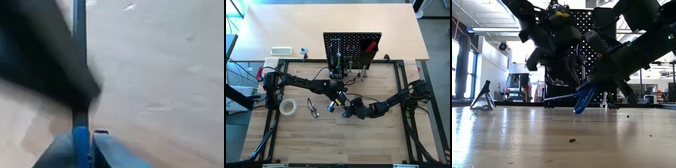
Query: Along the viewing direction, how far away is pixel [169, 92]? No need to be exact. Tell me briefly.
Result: Depth: 17 cm.
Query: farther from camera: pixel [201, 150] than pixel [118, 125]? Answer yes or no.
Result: No
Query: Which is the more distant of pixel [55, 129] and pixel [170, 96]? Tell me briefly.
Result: I'd go with pixel [55, 129].
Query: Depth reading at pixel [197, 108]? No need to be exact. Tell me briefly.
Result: Depth: 16 cm.
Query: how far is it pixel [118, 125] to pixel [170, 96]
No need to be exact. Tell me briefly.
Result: roughly 3 cm
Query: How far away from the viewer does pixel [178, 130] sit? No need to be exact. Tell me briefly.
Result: Estimated at 16 cm.
